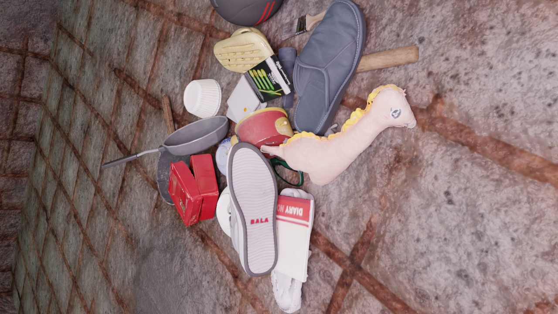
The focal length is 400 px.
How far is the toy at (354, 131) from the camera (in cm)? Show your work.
Edge pixels: (272, 154), (404, 89)
True size parallel to the image plane ≈ 26.4 cm
Size in pixels = √((404 − 272)² + (154 − 89)²) = 147 px
Depth = focal length × true size ÷ size in pixels = 400 × 26.4 ÷ 147 = 71.8 cm
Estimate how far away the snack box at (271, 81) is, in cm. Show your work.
Edge pixels: (261, 61), (283, 96)
True size parallel to the image plane ≈ 8.8 cm
Size in pixels = √((283 − 261)² + (96 − 61)²) = 41 px
Depth = focal length × true size ÷ size in pixels = 400 × 8.8 ÷ 41 = 85.9 cm
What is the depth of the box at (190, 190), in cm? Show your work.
Edge pixels: (192, 155), (192, 224)
True size parallel to the image plane ≈ 17.8 cm
Size in pixels = 224 − 155 = 69 px
Depth = focal length × true size ÷ size in pixels = 400 × 17.8 ÷ 69 = 103.2 cm
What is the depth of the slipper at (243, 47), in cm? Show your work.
Edge pixels: (220, 63), (264, 35)
True size parallel to the image plane ≈ 12.4 cm
Size in pixels = √((264 − 220)² + (63 − 35)²) = 52 px
Depth = focal length × true size ÷ size in pixels = 400 × 12.4 ÷ 52 = 95.4 cm
